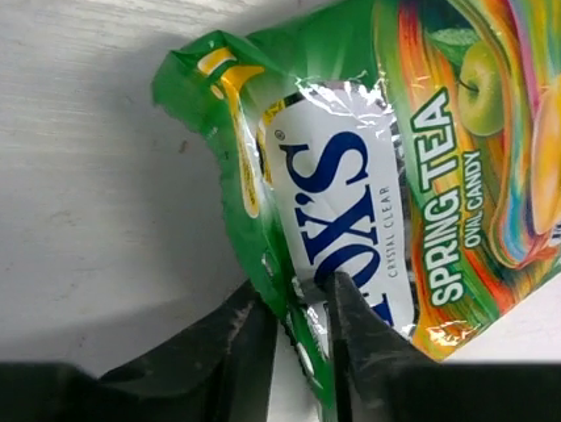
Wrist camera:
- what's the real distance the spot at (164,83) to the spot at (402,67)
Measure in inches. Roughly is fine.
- 2in.
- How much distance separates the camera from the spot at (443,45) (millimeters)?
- 122mm.
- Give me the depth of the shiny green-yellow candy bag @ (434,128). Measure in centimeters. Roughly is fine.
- 13cm.
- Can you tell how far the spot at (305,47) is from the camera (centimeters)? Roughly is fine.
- 11cm.
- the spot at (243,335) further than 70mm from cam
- Yes.
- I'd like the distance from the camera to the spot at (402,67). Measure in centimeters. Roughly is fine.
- 12cm.
